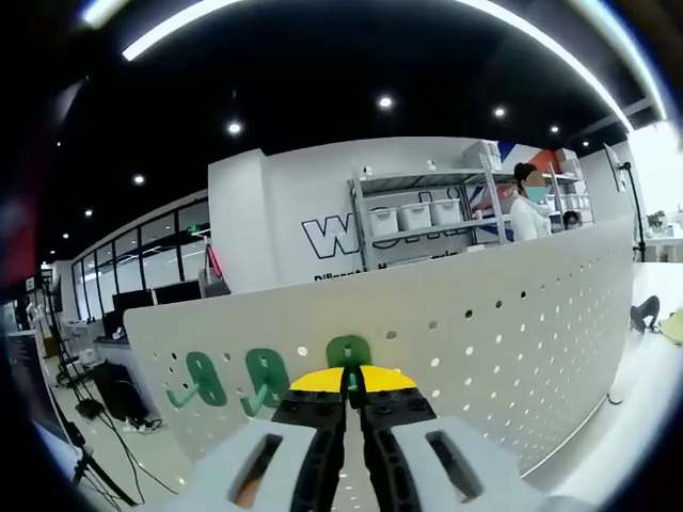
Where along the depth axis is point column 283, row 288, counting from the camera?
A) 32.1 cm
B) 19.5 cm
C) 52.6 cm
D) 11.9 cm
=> D
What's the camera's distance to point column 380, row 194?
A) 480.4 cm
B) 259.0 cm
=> B
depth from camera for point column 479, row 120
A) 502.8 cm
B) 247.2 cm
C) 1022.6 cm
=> B
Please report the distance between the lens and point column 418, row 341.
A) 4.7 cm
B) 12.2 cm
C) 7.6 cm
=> B
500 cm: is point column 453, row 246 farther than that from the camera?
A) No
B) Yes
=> A
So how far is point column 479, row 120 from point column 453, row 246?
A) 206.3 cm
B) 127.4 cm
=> A
